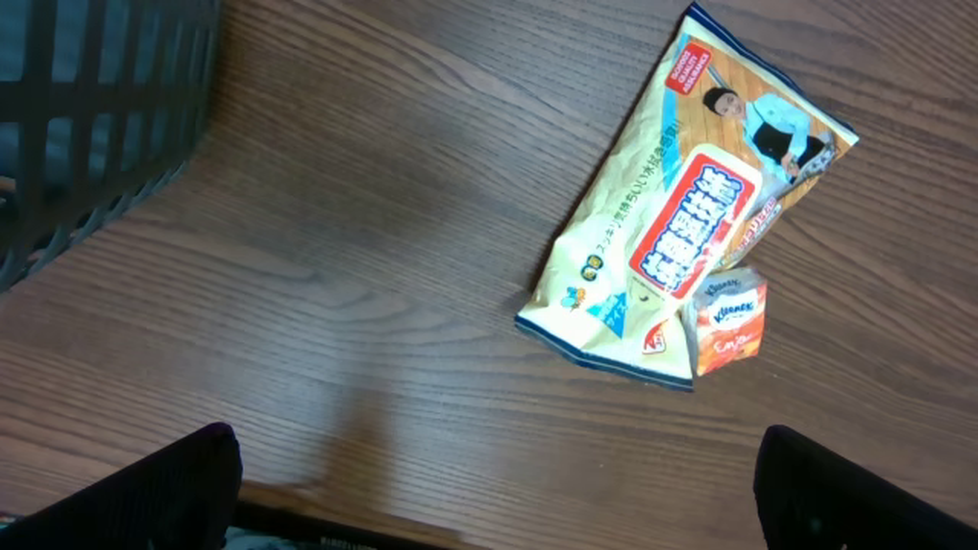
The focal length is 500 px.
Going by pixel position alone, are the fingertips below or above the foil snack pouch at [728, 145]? Below
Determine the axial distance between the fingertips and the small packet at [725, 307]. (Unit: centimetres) 22.8 cm
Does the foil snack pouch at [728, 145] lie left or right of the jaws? Right
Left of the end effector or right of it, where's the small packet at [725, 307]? Right
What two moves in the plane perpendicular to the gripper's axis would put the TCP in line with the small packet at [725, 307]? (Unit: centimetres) Right by 16.1 cm / down by 9.8 cm
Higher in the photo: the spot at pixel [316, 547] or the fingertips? The fingertips
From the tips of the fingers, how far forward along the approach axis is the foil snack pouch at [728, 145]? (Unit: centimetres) 25.7 cm
